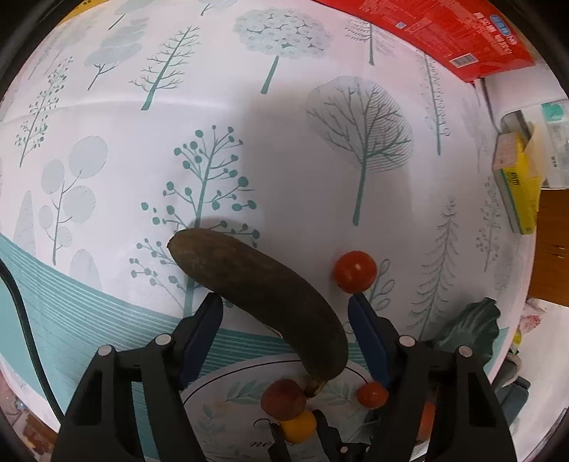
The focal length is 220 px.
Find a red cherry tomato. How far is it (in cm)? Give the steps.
Pixel: (354, 273)
Edge pixels: (337, 284), (373, 259)
Apparent size = sqrt((373 - 337)^2 + (284 - 259)^2) = 44 px
Real size ≈ 2.7 cm
Depth = focal length * real size / apparent size = 220 * 2.7 / 44 = 13.5 cm
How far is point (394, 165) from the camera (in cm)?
15.0
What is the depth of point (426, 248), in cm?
16.3
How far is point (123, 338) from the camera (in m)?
0.12
